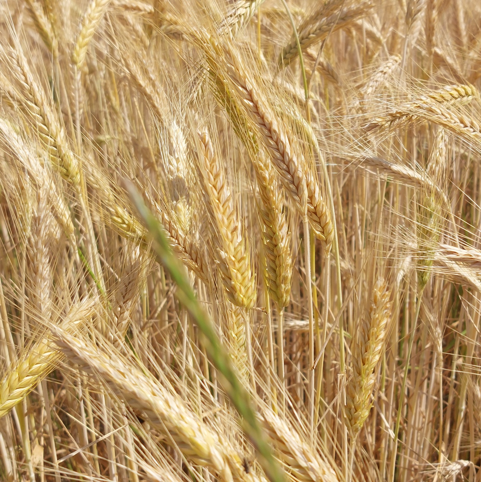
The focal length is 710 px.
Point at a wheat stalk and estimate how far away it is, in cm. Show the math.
Location: (227, 229)
Endpoints: (203, 129), (245, 308)
Apparent size = √((245 - 203)² + (308 - 129)²) = 184 px
Actual size ≈ 8.0 cm
Distance from the camera = focal length · actual size / apparent size = 710 · 8.0 / 184 = 30.9 cm
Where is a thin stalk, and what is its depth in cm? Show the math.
Location: (271, 352)
Endpoints: (264, 284), (274, 412)
Apparent size = √((274 - 264)² + (412 - 284)²) = 128 px
Actual size ≈ 6.0 cm
Distance from the camera = focal length · actual size / apparent size = 710 · 6.0 / 128 = 33.3 cm
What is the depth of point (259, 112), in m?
0.316
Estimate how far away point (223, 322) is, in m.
0.337
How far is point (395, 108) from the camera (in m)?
0.376
